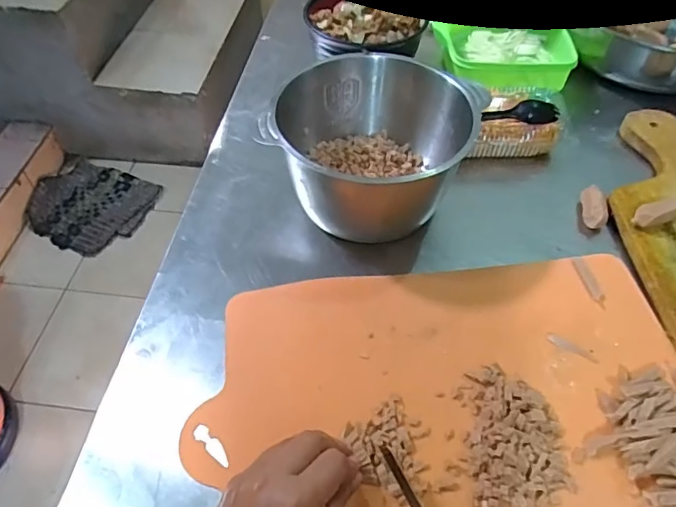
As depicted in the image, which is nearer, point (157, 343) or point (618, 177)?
point (157, 343)

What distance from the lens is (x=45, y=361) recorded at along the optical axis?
123.2 cm

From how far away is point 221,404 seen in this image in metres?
0.378

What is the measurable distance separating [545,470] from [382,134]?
34.2 centimetres

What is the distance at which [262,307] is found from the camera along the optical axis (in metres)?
0.414

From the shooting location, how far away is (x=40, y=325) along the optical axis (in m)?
1.282

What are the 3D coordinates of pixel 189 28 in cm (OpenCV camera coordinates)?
(-45.8, -69.4, 159.3)

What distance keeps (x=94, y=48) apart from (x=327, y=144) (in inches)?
48.91

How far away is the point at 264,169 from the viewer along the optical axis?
53.8 cm

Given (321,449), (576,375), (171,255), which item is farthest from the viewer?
(171,255)

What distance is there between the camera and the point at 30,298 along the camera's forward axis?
1324 millimetres

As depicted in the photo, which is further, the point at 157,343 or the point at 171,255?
the point at 171,255

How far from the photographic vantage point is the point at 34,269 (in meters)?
1.386

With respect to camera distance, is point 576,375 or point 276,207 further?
point 276,207

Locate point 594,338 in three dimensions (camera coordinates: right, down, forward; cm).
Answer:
(20.5, 6.8, 41.1)

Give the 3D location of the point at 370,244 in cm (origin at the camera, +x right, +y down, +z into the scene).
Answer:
(3.0, -0.8, 47.4)

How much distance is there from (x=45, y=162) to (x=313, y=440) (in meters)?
1.546

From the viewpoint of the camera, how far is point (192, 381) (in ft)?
1.274

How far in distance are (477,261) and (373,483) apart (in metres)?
0.218

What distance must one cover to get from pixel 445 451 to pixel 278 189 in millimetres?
294

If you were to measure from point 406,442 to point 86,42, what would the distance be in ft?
4.819

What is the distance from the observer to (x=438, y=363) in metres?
0.397

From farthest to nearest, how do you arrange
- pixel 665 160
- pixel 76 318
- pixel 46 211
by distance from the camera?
pixel 46 211, pixel 76 318, pixel 665 160
